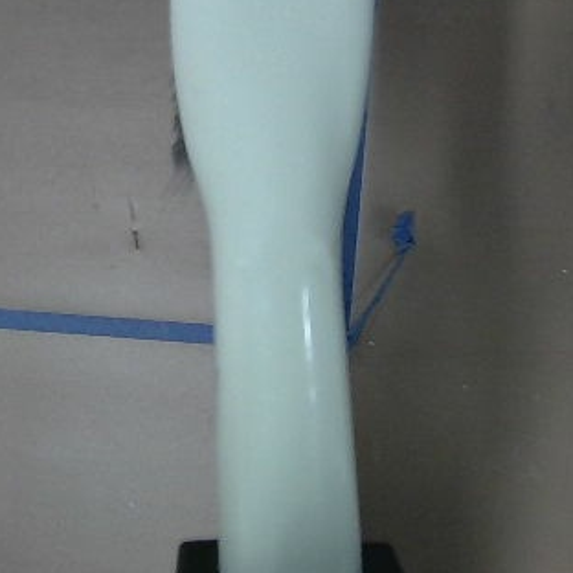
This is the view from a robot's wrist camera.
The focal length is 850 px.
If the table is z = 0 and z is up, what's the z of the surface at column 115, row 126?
0.0 cm
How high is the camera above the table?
41.0 cm
